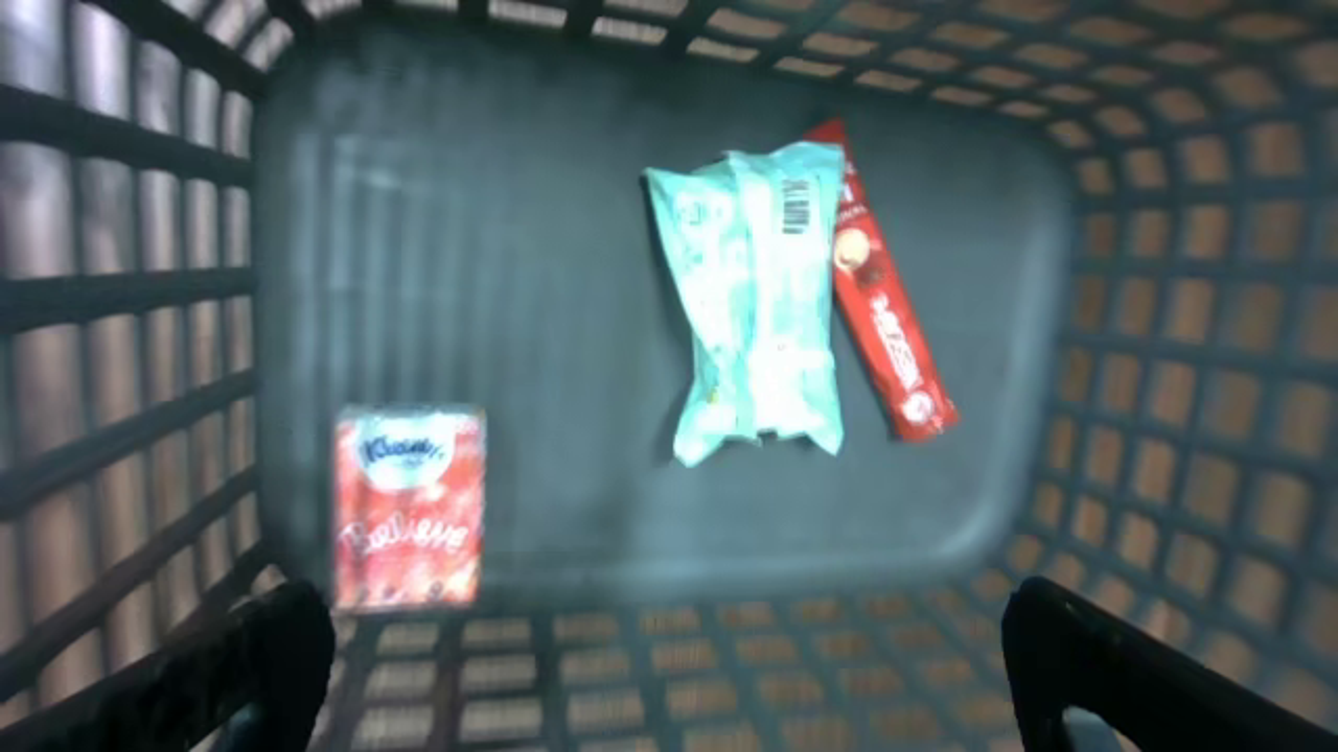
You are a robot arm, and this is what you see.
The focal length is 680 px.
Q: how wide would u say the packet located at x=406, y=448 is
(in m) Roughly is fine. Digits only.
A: 0.05
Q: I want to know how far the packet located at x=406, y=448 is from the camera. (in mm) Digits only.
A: 246
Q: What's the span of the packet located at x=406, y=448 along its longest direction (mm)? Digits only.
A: 74
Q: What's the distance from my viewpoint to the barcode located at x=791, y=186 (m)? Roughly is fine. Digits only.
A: 0.27
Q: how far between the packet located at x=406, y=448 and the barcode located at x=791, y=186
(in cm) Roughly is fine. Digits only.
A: 18
